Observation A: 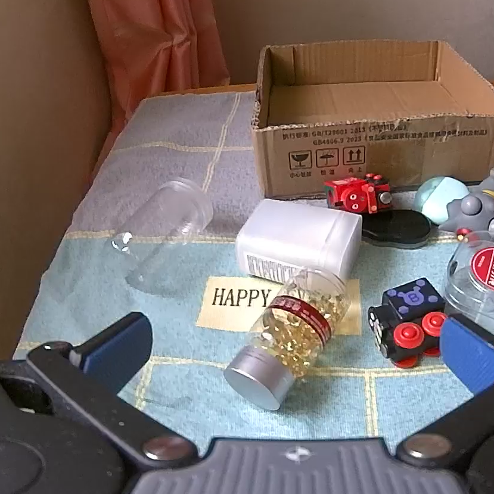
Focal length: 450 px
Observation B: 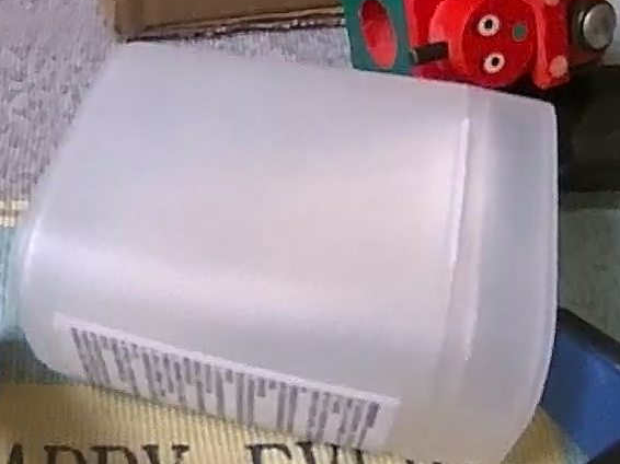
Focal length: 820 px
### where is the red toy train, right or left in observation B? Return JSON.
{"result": "right"}

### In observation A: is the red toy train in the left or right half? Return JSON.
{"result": "right"}

